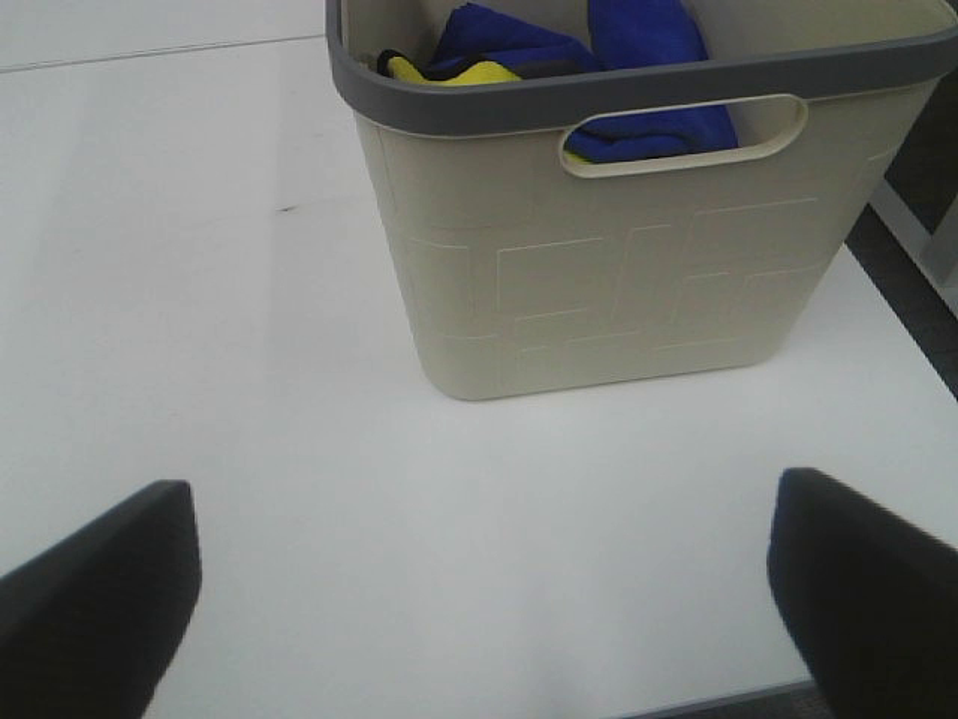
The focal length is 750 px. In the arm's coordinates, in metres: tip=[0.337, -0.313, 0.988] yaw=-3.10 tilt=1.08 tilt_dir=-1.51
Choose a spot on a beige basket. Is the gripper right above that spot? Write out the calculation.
Beige basket: at (629, 285)
Where the gripper would land: below the picture
Offset right in the picture ~ 0.073 m
Offset up in the picture ~ 0.194 m
Picture right, in the arm's axes = (cos(yaw), sin(yaw)) = (cos(-3.10), sin(-3.10)) = (-0.999, -0.042)
Picture up, in the arm's axes = (-sin(yaw), cos(yaw)) = (0.042, -0.999)
Move = offset right * picture right + offset up * picture up = 0.073 * (-0.999, -0.042) + 0.194 * (0.042, -0.999) = (-0.065, -0.197) m
New position = tip + move = (0.337, -0.313) + (-0.065, -0.197) = (0.272, -0.510) m
Length of the move = sqrt((-0.065)**2 + (-0.197)**2) = 0.207 m
Lined up (within 0.02 m)? 0.207 >= 0.02, so no
